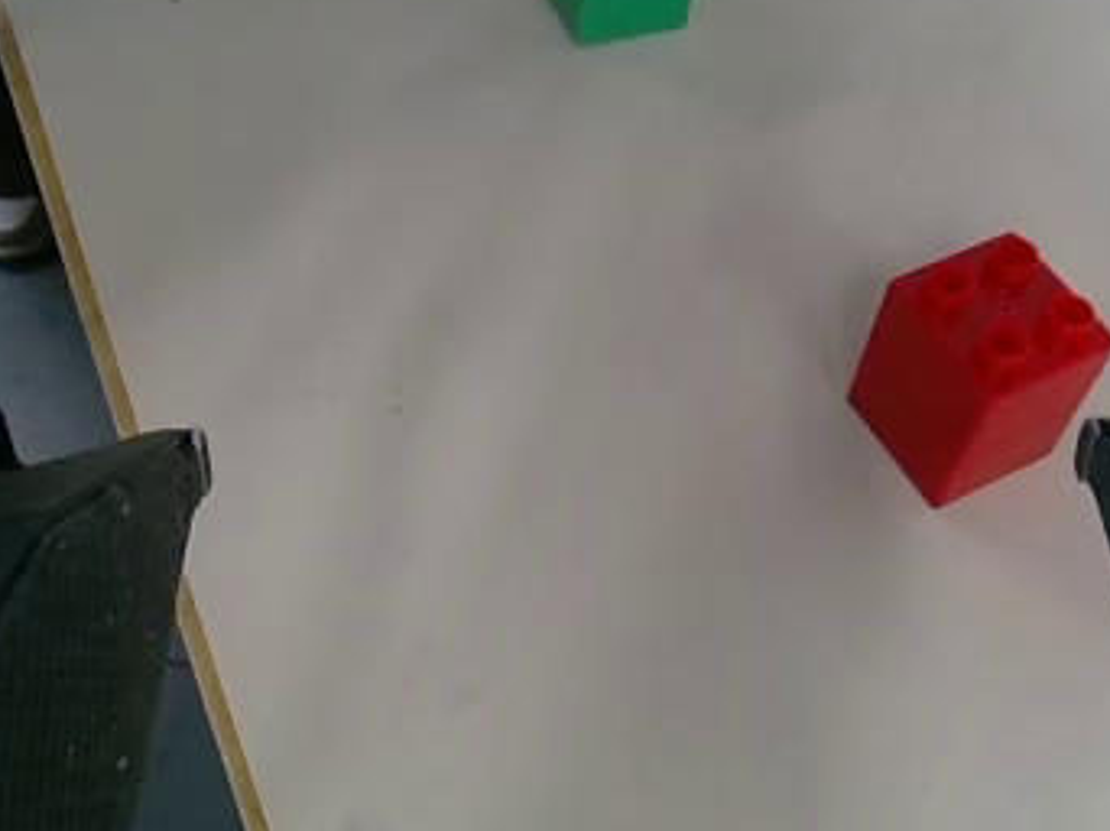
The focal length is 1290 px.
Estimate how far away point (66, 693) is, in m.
0.076
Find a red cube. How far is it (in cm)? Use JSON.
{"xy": [981, 358], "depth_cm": 22.1}
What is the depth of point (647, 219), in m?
0.291
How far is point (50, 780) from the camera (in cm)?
7.2
